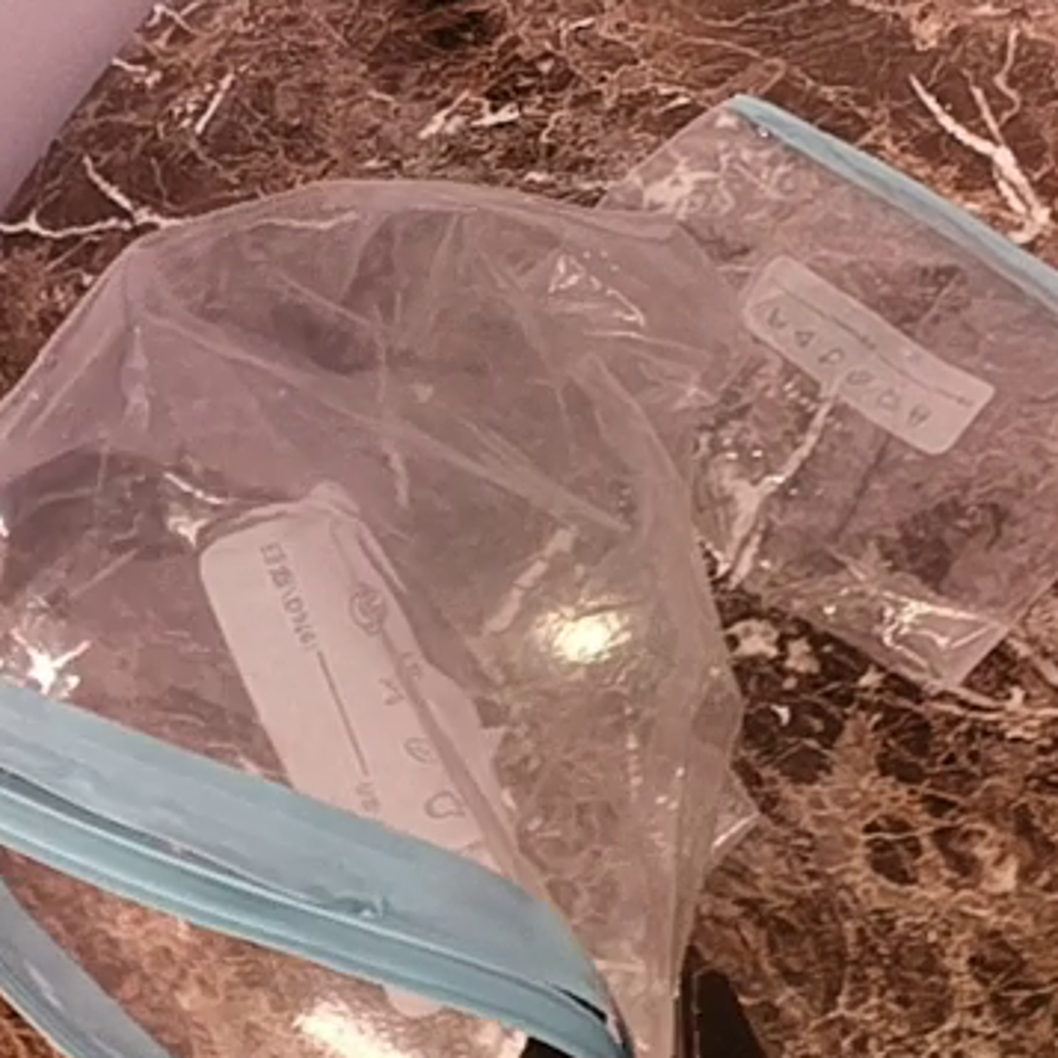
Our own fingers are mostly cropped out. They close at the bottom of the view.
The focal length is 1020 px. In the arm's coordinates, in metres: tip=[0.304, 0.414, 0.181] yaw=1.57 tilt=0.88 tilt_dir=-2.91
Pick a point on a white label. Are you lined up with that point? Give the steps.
White label: at (840, 342)
Spot straight below the gripper: (826, 946)
Gap right in the image ≈ 0.015 m
Gap up in the image ≈ 0.173 m
Image right, in the arm's axes = (cos(yaw), sin(yaw)) = (cos(1.57), sin(1.57)) = (0.001, 1.000)
Image up, in the arm's axes = (-sin(yaw), cos(yaw)) = (-1.000, 0.001)
Move = gap right × image right + gap up × image up = 0.015 × (0.001, 1.000) + 0.173 × (-1.000, 0.001) = (-0.173, 0.015) m
Target = tip + move = (0.304, 0.414) + (-0.173, 0.015) = (0.131, 0.429) m
Distance to move = √((-0.173)² + 0.015²) = 0.174 m
Lined up (within 0.02 m)? 0.174 ≥ 0.02, so no
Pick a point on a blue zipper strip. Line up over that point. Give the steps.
Blue zipper strip: at (834, 155)
Spot straight below the gripper: (826, 946)
Gap right in the image ≈ 0.022 m
Gap up in the image ≈ 0.244 m
Image right, in the arm's axes = (cos(yaw), sin(yaw)) = (cos(1.57), sin(1.57)) = (0.001, 1.000)
Image up, in the arm's axes = (-sin(yaw), cos(yaw)) = (-1.000, 0.001)
Move = gap right × image right + gap up × image up = 0.022 × (0.001, 1.000) + 0.244 × (-1.000, 0.001) = (-0.244, 0.022) m
Target = tip + move = (0.304, 0.414) + (-0.244, 0.022) = (0.060, 0.436) m
Distance to move = √((-0.244)² + 0.022²) = 0.245 m
Lined up already (within 0.02 m)? 0.245 ≥ 0.02, so no
